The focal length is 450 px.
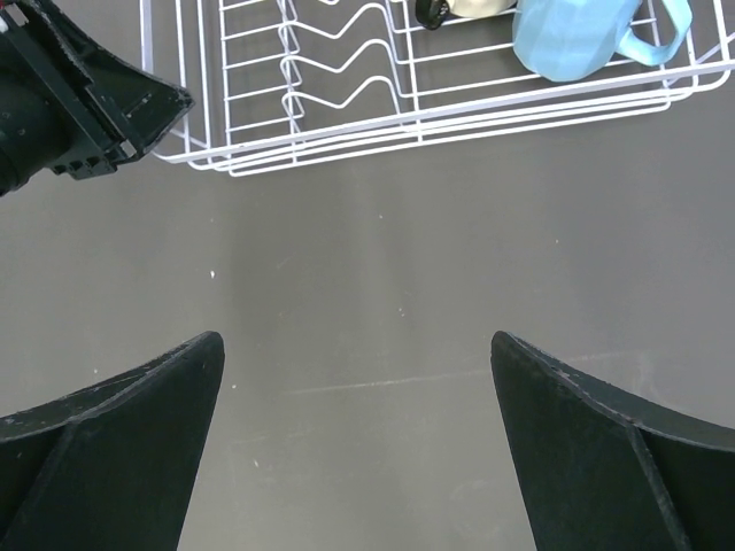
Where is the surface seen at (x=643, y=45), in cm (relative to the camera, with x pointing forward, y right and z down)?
(32.3, 20.1, -17.0)

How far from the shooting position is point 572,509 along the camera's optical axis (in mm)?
91

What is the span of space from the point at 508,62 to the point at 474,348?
24.9 cm

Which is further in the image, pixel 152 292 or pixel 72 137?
pixel 152 292

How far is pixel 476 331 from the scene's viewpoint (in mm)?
378

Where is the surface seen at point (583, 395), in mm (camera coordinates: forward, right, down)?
(91, 44, 24)

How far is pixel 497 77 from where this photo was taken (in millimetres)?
389

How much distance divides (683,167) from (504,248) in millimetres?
155

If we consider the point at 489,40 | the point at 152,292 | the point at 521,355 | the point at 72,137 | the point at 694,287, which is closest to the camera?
the point at 521,355

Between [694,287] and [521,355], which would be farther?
[694,287]

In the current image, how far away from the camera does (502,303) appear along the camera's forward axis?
0.375 metres

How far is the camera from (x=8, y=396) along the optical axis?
0.455m

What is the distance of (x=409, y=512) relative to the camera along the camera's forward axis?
37.6cm

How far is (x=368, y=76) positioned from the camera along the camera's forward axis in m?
0.410

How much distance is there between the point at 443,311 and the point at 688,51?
29.1cm

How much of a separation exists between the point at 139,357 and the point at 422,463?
283mm

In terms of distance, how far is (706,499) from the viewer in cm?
5.6
